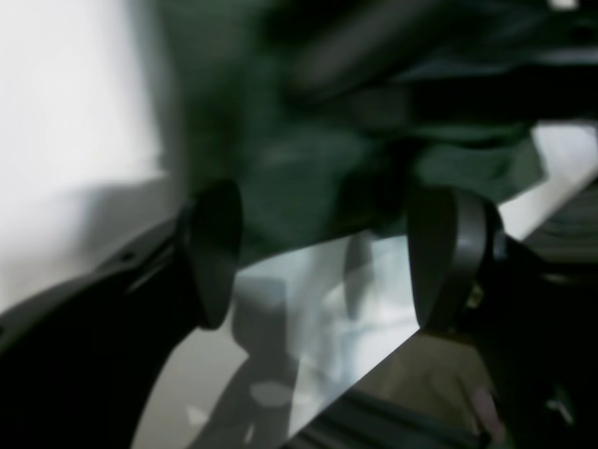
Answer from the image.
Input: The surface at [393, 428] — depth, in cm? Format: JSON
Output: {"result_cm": 26.1}
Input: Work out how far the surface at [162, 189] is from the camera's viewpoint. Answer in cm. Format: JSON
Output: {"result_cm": 12.0}
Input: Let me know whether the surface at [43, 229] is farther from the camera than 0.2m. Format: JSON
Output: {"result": false}
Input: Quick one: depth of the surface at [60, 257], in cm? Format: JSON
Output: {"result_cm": 10.3}
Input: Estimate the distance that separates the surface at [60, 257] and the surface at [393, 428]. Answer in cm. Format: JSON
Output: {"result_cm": 26.2}
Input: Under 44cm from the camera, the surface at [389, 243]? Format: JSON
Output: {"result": true}
